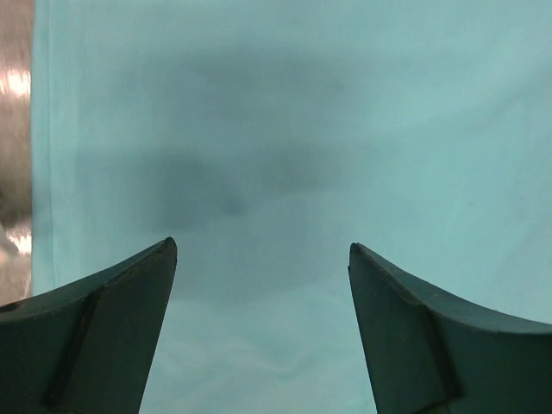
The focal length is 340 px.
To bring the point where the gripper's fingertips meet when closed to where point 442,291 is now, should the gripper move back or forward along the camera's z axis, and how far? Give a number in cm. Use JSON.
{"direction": "back", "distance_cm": 5.6}

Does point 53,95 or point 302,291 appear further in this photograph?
point 302,291

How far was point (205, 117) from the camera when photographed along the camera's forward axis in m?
0.183

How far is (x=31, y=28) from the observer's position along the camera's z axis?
14.6cm

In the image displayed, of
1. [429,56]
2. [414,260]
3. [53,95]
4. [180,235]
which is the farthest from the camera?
[414,260]

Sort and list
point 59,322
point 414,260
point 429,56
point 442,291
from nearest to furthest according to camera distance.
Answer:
1. point 59,322
2. point 442,291
3. point 429,56
4. point 414,260

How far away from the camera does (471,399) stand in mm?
62

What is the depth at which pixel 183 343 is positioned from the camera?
220mm

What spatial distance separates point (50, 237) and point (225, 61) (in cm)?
12.9

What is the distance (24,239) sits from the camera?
0.556 ft

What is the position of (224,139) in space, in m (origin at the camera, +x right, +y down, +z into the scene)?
(-0.028, -0.039, 0.190)

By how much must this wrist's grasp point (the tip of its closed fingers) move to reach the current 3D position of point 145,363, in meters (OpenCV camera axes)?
(-0.039, 0.036, -0.033)

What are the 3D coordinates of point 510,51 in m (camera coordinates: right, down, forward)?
(0.170, -0.114, 0.242)

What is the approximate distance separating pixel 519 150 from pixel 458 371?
11.20 inches

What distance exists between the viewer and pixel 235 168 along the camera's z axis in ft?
0.646

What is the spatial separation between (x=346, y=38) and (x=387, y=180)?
0.098m

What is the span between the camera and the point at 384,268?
4.34 inches

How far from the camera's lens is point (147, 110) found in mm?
172

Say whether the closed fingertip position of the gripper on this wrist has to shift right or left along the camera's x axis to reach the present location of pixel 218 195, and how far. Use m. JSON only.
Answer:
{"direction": "left", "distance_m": 0.027}

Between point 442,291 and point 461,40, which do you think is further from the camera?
point 461,40

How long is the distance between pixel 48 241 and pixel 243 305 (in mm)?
120

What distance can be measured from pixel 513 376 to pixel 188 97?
172 mm

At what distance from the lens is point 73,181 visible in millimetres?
170

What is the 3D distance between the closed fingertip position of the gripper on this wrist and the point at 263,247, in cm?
7.0

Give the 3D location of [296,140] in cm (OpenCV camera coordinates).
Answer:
(1.3, -4.2, 20.5)

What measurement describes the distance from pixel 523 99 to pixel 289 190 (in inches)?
8.09
